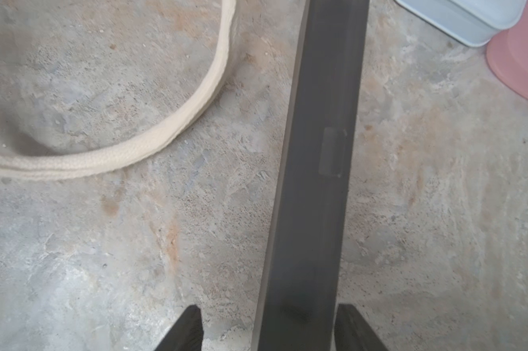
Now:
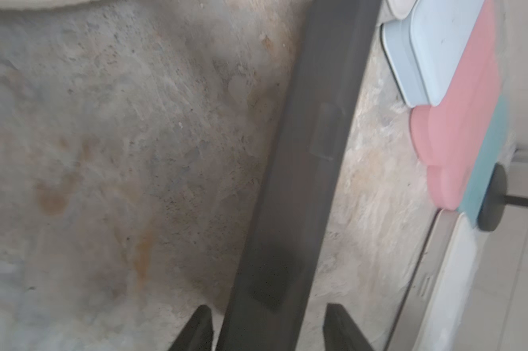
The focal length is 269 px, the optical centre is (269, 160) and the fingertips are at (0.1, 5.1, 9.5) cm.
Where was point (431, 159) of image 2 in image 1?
out of view
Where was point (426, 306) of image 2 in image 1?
out of view
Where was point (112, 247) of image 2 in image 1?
[150, 237]
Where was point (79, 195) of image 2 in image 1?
[125, 202]
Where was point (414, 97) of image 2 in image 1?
[473, 35]
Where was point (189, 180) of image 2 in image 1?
[200, 182]
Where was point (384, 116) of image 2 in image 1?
[432, 71]
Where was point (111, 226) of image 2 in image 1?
[147, 222]
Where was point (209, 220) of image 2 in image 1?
[223, 212]
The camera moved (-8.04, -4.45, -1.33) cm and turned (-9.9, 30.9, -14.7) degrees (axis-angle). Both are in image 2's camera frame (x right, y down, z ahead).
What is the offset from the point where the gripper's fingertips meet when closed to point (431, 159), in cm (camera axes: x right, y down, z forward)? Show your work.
Match in image 1: out of view, so can't triangulate
Depth by eye ≈ 28.3 cm
Right of the camera = (x − centre x) × depth ÷ focal length = (431 − 269) × 28.3 ÷ 269 = 17.0 cm
Down from the camera = (y − centre y) × depth ÷ focal length = (159 − 160) × 28.3 ÷ 269 = -0.1 cm
Offset = (right, down, depth) − fingertips = (17.0, -0.1, 28.3) − (0.1, 5.1, 9.5) = (16.9, -5.2, 18.8) cm
Would the fingertips close on that exact spot? no
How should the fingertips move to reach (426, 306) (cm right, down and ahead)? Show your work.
Match in image 1: out of view, so can't triangulate
Depth by eye ≈ 27.7 cm
Right of the camera ≈ 16.3 cm
Down from the camera ≈ 14.1 cm
Offset = (right, down, depth) − fingertips = (16.3, 14.1, 27.7) − (0.1, 5.1, 9.5) = (16.2, 9.0, 18.2) cm
Would the fingertips close on that exact spot? no
